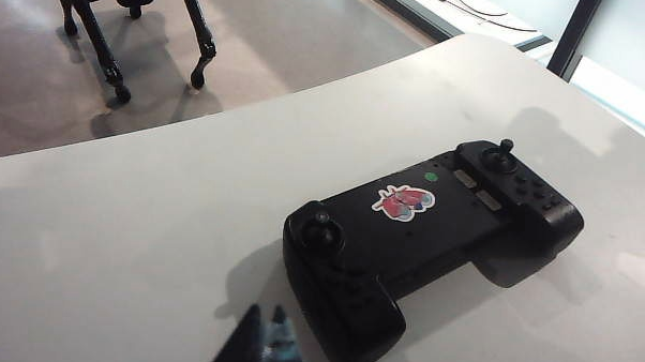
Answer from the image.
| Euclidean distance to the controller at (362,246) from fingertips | 9.8 inches. |
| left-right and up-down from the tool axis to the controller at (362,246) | Right: 1.7 inches, down: 6.1 inches. |
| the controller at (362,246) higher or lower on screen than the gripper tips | Higher. |
